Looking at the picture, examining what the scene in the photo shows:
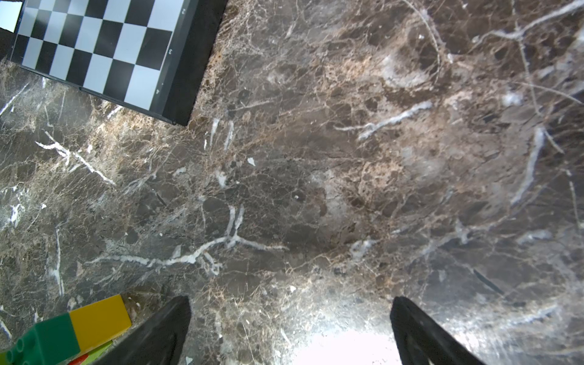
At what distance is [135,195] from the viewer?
20.8cm

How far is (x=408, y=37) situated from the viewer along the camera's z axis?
140 mm

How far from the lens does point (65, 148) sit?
0.826 feet

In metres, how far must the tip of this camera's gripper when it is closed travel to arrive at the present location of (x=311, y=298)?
0.058

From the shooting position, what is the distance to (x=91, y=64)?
0.199 m

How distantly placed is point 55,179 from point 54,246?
0.075m

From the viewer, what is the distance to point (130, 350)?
65mm

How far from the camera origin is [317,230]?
14.8 cm

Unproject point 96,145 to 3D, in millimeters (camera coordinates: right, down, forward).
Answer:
(-219, -45, 234)

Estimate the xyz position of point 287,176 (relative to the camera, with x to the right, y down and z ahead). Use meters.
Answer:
(-0.001, -0.007, 0.159)

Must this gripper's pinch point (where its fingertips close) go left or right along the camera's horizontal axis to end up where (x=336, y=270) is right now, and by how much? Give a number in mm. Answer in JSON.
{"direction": "right", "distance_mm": 32}

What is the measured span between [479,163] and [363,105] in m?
0.076

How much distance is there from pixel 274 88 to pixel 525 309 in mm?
203

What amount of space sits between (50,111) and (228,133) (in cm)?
27.7

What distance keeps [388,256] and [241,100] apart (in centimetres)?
16.0

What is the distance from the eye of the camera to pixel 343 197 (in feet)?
0.473

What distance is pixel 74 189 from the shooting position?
240 mm

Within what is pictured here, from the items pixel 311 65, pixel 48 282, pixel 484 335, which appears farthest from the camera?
pixel 48 282

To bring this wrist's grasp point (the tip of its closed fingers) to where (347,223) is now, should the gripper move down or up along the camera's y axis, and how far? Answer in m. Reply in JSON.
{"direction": "up", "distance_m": 0.027}

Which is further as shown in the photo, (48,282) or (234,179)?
(48,282)

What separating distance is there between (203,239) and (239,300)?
0.056m

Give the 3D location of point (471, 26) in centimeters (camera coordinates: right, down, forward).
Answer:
(11.4, -9.4, 12.8)

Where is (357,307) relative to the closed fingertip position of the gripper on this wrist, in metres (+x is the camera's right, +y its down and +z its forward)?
(0.045, 0.023, 0.041)

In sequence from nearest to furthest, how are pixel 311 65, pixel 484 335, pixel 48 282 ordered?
pixel 484 335 → pixel 311 65 → pixel 48 282

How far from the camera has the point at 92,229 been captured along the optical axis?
225 mm

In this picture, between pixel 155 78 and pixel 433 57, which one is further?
pixel 155 78
